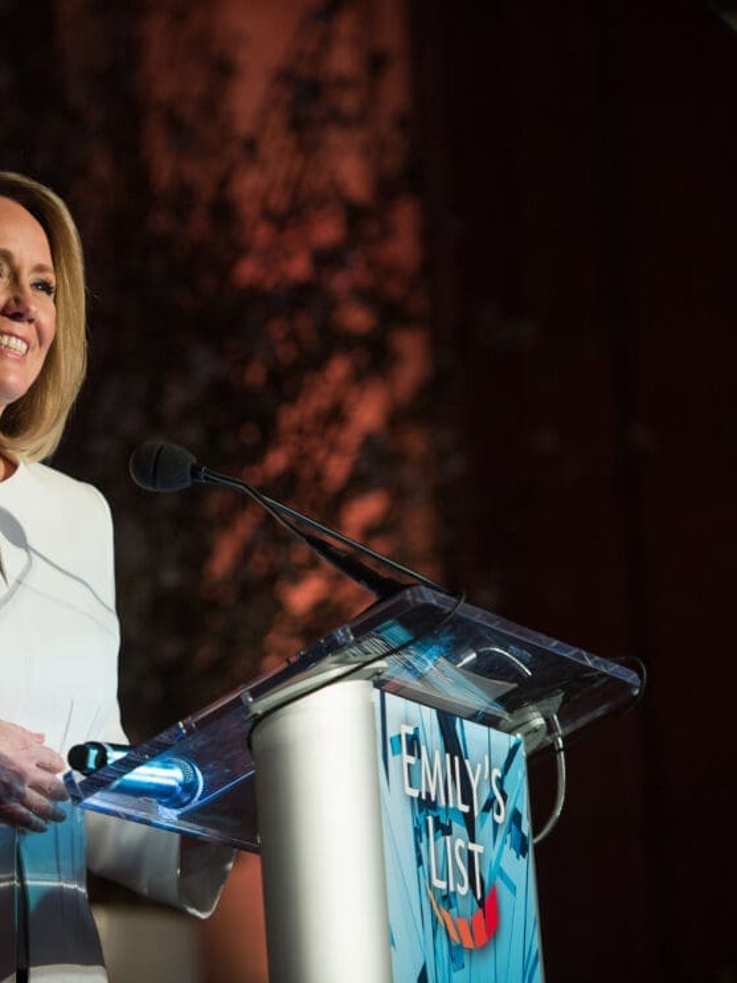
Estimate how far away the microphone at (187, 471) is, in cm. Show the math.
Edges: (134, 448), (445, 593)
Actual span across the view ≈ 30.2 cm
Span in pixels = √((445 − 134)² + (593 − 448)²) = 343 px
Focal length ≈ 6530 px
Distance from the camera = focal length × actual span / span in pixels = 6530 × 30.2 / 343 = 574.9 cm
